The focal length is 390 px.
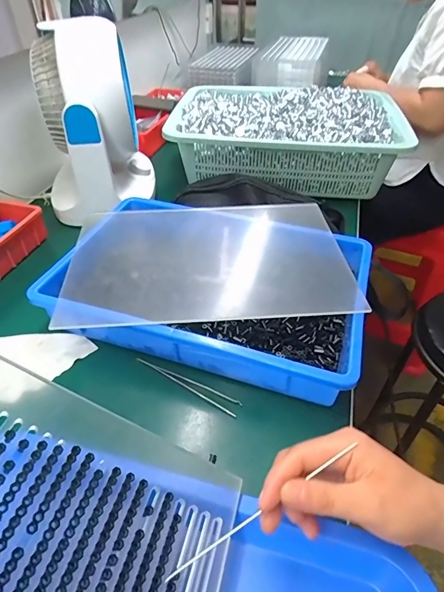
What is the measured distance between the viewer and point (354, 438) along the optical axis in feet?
0.85

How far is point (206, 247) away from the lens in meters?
0.54

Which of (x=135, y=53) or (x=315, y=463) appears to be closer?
(x=315, y=463)

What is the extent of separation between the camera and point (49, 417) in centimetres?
27.3

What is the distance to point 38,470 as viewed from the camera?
248 millimetres

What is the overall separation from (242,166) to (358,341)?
1.395ft

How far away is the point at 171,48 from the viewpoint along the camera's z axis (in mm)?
1110

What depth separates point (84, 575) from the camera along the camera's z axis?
0.23 m

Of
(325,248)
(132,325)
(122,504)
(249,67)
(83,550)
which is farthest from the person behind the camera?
(249,67)

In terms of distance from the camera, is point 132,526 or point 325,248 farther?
point 325,248

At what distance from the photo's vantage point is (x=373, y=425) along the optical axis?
3.921ft

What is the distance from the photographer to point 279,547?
30.3cm

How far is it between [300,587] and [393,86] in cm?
113.6

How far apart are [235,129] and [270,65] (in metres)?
0.55

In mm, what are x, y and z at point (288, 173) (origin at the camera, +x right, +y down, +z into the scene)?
(118, -218, 687)

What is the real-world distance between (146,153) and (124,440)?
0.68m

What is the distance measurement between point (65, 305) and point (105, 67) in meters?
0.35

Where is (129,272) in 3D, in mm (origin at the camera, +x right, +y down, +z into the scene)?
(-116, -30, 483)

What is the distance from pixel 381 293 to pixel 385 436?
0.80m

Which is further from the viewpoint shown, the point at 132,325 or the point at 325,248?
the point at 325,248

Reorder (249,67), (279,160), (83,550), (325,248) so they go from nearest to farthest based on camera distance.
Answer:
(83,550) → (325,248) → (279,160) → (249,67)

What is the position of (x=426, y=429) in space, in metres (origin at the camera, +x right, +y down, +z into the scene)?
(0.662, 0.432, 1.248)

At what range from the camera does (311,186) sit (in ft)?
2.29
